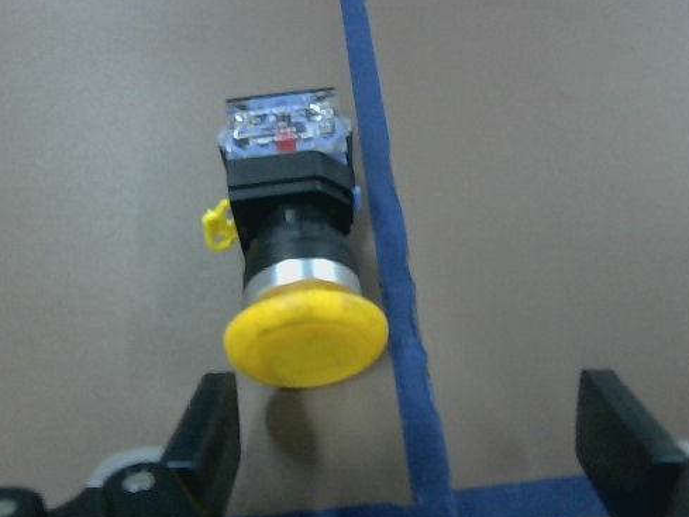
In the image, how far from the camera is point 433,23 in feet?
0.82

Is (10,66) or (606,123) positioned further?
(10,66)

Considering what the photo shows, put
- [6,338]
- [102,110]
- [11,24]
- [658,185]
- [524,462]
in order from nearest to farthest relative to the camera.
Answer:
[524,462] → [6,338] → [658,185] → [102,110] → [11,24]

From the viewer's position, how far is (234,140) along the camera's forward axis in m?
0.18

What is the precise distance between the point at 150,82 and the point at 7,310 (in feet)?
0.31

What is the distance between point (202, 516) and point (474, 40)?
203mm

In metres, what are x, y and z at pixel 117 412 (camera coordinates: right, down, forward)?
(-0.058, 0.039, 0.172)

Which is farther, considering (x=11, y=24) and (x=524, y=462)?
(x=11, y=24)

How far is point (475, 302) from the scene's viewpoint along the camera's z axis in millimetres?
185

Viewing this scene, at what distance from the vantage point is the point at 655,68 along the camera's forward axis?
0.23 m

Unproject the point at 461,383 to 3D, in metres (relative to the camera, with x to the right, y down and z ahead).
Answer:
(0.030, 0.033, 0.172)

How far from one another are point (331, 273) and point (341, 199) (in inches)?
1.07

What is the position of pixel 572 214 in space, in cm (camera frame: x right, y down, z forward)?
(7.0, -1.3, 19.9)

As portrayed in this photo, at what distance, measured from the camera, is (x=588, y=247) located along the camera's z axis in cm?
19.3

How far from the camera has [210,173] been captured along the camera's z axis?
21.4 cm

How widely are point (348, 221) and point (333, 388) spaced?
4.5cm

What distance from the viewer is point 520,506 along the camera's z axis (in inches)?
6.11

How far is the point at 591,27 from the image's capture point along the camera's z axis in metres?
0.24

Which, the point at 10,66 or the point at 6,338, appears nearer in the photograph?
the point at 6,338

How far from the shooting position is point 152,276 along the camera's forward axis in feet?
0.63

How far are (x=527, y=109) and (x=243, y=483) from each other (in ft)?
0.49

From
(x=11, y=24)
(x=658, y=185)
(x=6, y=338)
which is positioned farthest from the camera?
(x=11, y=24)

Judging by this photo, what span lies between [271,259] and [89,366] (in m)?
0.06
